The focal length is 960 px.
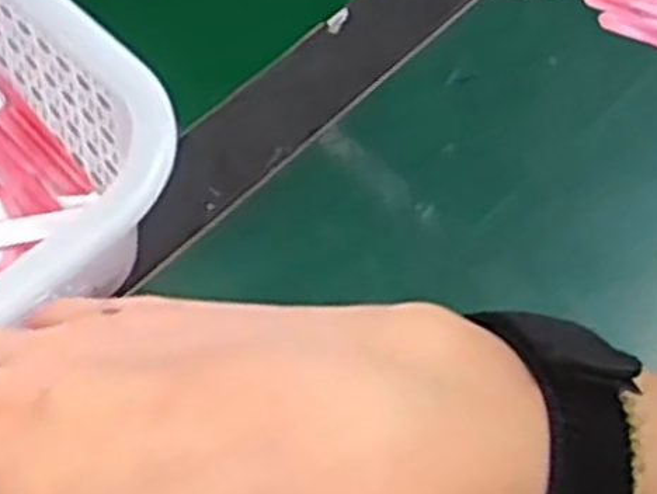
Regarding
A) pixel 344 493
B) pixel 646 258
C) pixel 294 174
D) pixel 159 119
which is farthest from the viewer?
pixel 294 174

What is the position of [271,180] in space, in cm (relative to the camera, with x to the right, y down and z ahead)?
(-2.3, -2.8, 39.7)

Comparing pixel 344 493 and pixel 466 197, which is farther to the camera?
pixel 466 197

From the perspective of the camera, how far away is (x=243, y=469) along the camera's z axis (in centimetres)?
16.4

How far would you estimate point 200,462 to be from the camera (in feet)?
0.551

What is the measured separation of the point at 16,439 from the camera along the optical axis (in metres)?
0.181

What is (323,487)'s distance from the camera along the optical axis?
0.163 m

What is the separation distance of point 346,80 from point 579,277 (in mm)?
136

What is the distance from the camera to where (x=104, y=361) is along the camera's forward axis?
18.7 cm

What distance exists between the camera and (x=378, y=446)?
0.165 metres

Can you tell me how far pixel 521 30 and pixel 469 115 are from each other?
5.1 centimetres

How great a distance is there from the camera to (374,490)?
0.164 meters

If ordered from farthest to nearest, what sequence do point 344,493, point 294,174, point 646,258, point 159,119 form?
point 294,174, point 646,258, point 159,119, point 344,493

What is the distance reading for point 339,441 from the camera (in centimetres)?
16.4

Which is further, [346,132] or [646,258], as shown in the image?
[346,132]

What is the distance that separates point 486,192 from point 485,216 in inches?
0.45

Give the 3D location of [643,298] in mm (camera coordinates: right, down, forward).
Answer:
(118, 19, 355)

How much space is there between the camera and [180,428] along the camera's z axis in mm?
171

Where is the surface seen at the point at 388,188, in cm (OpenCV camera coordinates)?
(2.5, -2.4, 39.4)

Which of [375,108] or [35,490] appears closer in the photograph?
[35,490]

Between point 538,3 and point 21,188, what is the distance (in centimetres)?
23.8

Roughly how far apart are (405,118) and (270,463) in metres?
0.269
